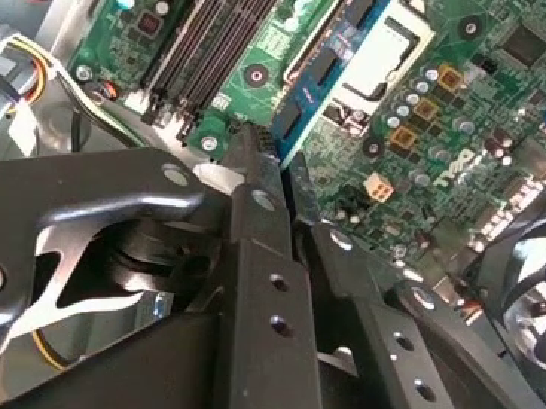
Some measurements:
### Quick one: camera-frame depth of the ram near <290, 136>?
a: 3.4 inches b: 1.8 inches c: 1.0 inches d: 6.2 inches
d: 6.2 inches

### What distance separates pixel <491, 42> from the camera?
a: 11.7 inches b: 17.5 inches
a: 11.7 inches

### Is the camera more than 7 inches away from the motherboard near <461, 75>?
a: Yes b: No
a: Yes

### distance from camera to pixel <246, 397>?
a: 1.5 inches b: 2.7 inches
b: 2.7 inches

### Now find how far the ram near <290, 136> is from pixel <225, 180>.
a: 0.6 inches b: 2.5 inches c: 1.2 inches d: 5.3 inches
c: 1.2 inches

